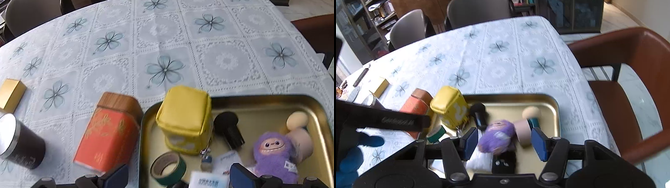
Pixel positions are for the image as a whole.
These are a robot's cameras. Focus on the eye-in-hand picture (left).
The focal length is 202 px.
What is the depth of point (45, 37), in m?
0.51
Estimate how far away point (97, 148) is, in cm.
25.1
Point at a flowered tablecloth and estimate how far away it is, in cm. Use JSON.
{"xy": [176, 34], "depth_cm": 43.4}
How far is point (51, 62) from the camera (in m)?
0.44
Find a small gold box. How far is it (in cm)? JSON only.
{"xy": [9, 95], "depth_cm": 35.8}
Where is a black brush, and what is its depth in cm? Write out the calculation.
Location: (230, 129)
Edge pixels: (222, 112), (233, 149)
Apparent size = sqrt((233 - 222)^2 + (149 - 112)^2) = 39 px
Physical size ≈ 5.8 cm
Depth = focal length * physical size / apparent size = 202 * 5.8 / 39 = 30.0 cm
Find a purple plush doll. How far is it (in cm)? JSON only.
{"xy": [274, 156], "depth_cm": 24.2}
